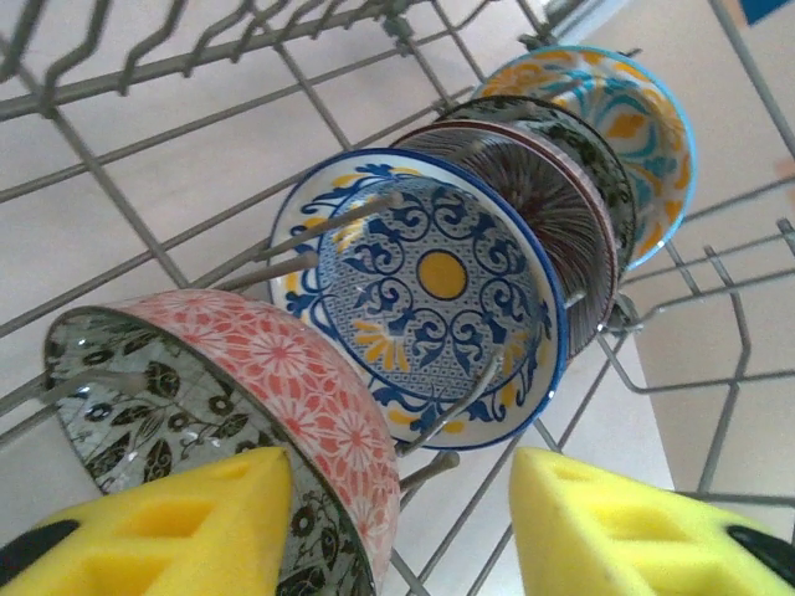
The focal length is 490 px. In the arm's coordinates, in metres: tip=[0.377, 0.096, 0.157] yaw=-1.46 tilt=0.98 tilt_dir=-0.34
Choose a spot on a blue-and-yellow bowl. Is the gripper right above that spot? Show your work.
Blue-and-yellow bowl: at (436, 287)
Spot straight below the gripper: (364, 473)
Gap right in the picture ≈ 0.071 m
Gap up in the picture ≈ 0.083 m
Picture right, in the arm's axes = (cos(yaw), sin(yaw)) = (cos(-1.46), sin(-1.46)) = (0.111, -0.994)
Picture up, in the arm's axes = (-sin(yaw), cos(yaw)) = (0.994, 0.111)
Move = gap right × picture right + gap up × picture up = 0.071 × (0.111, -0.994) + 0.083 × (0.994, 0.111) = (0.090, -0.061) m
Goal = tip + move = (0.377, 0.096) + (0.090, -0.061) = (0.467, 0.035) m
Length of the move = √(0.090² + (-0.061)²) = 0.109 m
Lined up (within 0.02 m)? 0.109 ≥ 0.02, so no
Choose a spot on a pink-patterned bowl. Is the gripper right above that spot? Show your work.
Pink-patterned bowl: at (287, 373)
Spot straight below the gripper: (364, 473)
Gap right in the picture ≈ -0.018 m
Gap up in the picture ≈ 0.020 m
Picture right, in the arm's axes = (cos(yaw), sin(yaw)) = (cos(-1.46), sin(-1.46)) = (0.111, -0.994)
Picture up, in the arm's axes = (-sin(yaw), cos(yaw)) = (0.994, 0.111)
Move = gap right × picture right + gap up × picture up = -0.018 × (0.111, -0.994) + 0.020 × (0.994, 0.111) = (0.018, 0.020) m
Goal = tip + move = (0.377, 0.096) + (0.018, 0.020) = (0.395, 0.116) m
Length of the move = √(0.018² + 0.020²) = 0.027 m
Lined up (within 0.02 m)? 0.027 ≥ 0.02, so no
